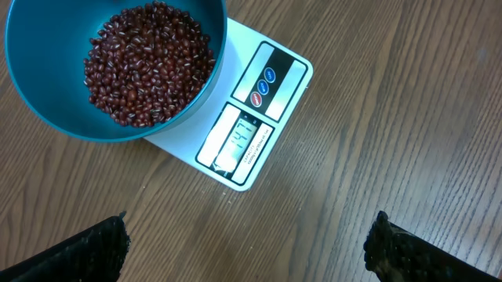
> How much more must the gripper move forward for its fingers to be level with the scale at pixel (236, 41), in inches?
8.2 inches
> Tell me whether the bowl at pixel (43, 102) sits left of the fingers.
yes
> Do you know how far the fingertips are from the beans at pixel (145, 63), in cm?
19.0 centimetres
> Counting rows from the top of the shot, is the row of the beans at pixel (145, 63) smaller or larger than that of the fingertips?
smaller
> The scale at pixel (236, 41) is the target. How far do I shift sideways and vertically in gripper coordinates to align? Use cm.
left 1.6 centimetres; up 5.0 centimetres
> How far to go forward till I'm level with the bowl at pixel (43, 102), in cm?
11.1 centimetres
